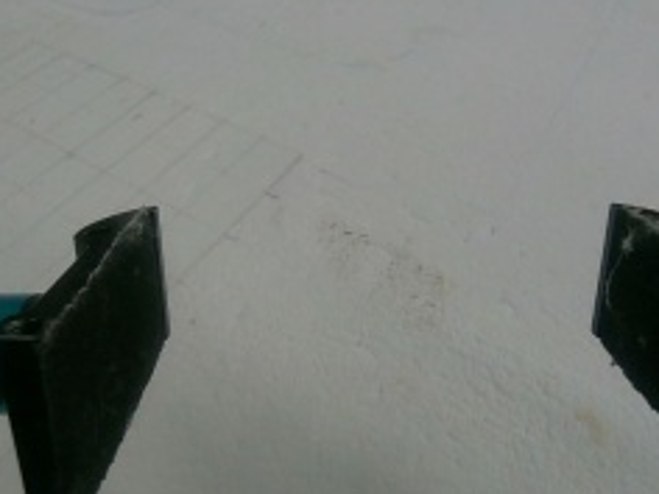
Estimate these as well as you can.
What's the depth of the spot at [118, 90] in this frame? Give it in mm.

approx. 261 millimetres

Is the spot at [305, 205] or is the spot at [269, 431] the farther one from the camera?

the spot at [305, 205]

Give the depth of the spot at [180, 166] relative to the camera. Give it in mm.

approx. 230 millimetres

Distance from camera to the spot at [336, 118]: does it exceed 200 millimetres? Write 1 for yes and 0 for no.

1

